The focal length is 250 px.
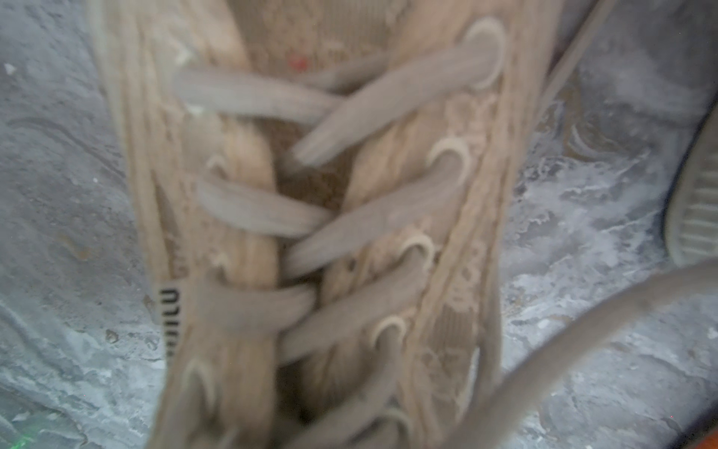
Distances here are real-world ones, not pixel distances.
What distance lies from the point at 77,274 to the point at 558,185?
20.5cm

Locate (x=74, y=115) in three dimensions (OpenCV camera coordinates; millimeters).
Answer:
(-97, -36, 90)

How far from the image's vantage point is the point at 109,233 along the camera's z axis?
106mm

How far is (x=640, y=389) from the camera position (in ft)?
0.408

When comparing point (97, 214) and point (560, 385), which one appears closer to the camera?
point (97, 214)

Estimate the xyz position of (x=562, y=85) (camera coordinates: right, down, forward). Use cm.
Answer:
(7.1, -4.1, 8.1)

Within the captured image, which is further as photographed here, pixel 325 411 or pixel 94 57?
pixel 94 57

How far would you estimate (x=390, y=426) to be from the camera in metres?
0.053

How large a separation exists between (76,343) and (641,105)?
25.8 centimetres

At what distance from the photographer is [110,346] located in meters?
0.128

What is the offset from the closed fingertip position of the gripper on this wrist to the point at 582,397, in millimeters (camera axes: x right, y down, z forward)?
(121, 33, 32)

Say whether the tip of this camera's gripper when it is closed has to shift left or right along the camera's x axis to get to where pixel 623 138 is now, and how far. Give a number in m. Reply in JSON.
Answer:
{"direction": "right", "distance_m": 0.095}

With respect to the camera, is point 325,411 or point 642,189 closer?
point 325,411

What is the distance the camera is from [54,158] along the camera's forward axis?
0.096 metres

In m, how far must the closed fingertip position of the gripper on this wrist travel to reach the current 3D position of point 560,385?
0.115

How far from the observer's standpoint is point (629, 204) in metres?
0.094

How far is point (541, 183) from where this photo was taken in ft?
0.302

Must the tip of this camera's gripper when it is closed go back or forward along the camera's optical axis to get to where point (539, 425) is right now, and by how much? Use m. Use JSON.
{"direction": "forward", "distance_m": 0.041}

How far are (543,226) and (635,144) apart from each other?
37mm

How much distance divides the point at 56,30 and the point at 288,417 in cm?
13.1

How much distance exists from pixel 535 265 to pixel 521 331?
0.033 metres

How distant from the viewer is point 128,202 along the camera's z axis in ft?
0.331

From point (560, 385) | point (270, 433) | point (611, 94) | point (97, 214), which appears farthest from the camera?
point (560, 385)

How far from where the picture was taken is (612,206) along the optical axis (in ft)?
0.309

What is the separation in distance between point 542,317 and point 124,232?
0.185m

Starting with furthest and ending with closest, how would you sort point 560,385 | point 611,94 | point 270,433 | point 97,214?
1. point 560,385
2. point 97,214
3. point 611,94
4. point 270,433

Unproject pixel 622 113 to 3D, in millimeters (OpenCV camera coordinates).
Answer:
(93, -33, 83)
